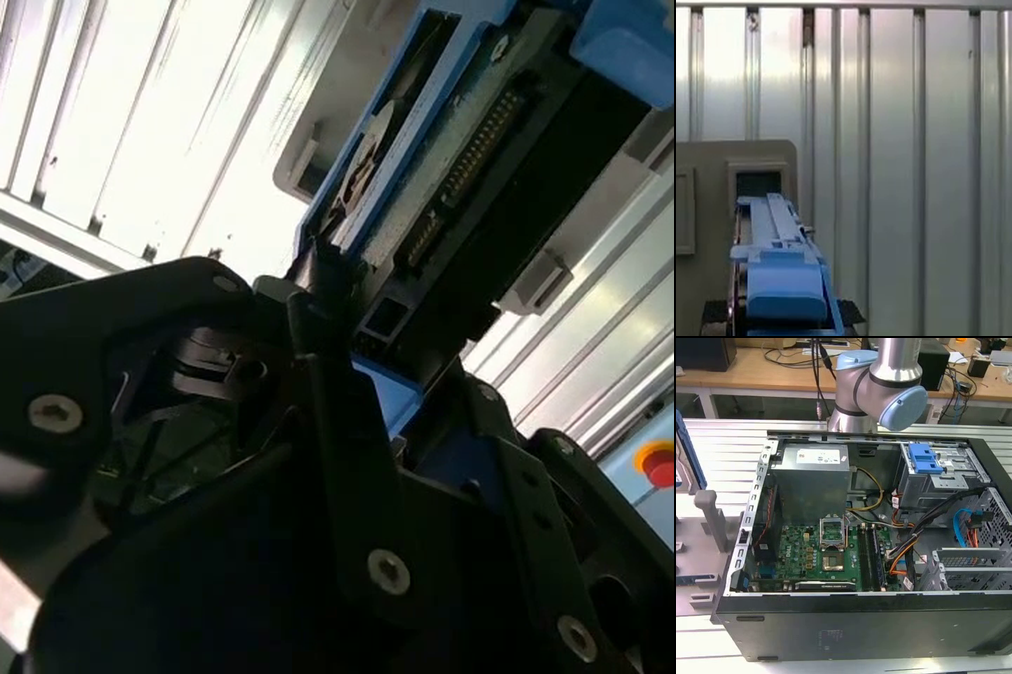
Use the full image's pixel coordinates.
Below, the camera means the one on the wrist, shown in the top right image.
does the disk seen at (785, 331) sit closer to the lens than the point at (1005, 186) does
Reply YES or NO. YES
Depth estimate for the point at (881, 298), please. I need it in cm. 40.3
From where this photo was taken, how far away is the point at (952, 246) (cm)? 41.1
